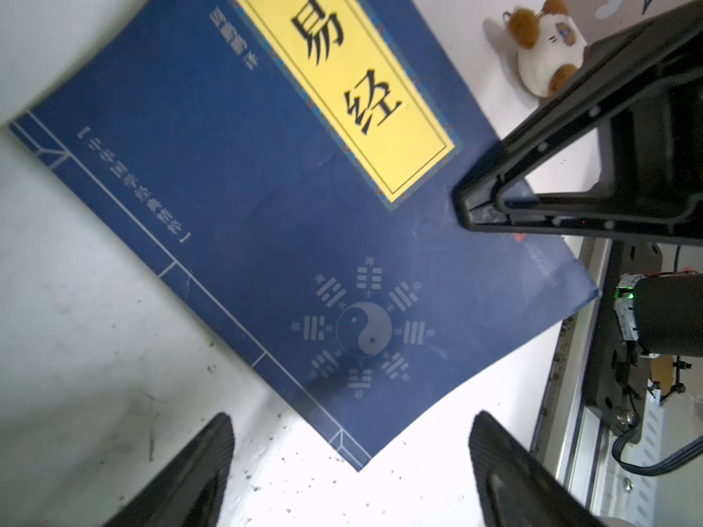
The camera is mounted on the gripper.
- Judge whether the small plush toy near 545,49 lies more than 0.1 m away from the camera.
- Yes.
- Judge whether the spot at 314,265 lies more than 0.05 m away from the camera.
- Yes.
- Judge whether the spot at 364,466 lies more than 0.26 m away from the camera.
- No.
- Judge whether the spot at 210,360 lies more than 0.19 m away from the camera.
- No.
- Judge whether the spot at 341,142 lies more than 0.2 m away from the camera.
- No.
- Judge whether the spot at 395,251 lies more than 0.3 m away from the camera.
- No.
